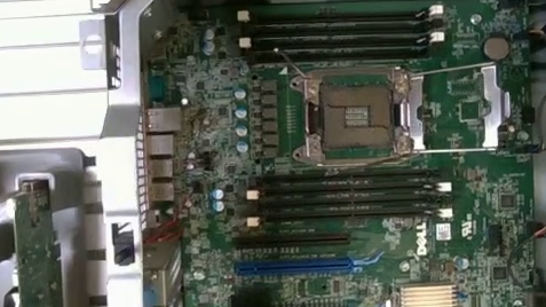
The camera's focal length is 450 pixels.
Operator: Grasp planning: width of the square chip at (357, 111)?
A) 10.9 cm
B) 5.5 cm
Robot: B)
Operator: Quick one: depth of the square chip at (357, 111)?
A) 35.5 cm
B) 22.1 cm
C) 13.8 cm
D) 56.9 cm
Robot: A)
